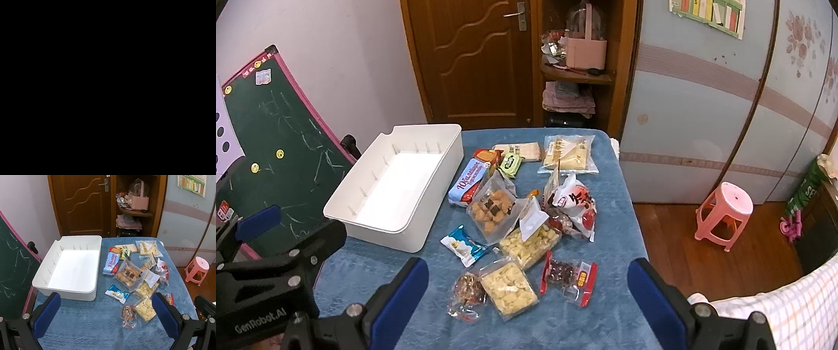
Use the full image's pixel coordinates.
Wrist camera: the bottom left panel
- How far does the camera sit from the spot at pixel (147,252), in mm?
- 530 millimeters.
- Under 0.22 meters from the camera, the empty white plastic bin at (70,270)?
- No.
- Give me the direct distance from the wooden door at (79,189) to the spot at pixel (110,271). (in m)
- 1.326 meters.
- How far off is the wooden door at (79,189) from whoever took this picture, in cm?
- 118.9 centimeters.
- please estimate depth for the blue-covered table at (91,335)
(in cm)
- 28.9 centimeters.
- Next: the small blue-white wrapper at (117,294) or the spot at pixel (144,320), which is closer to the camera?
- The spot at pixel (144,320).
